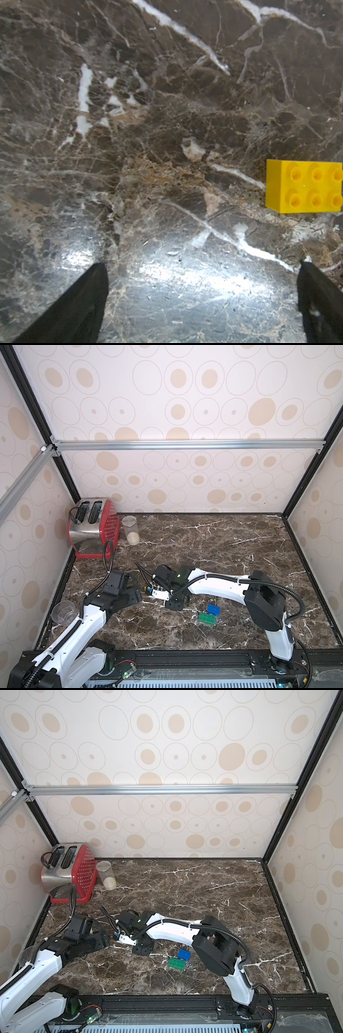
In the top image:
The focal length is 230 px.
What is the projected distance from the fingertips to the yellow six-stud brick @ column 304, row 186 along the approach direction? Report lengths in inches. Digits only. 2.3
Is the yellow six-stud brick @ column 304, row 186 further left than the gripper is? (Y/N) N
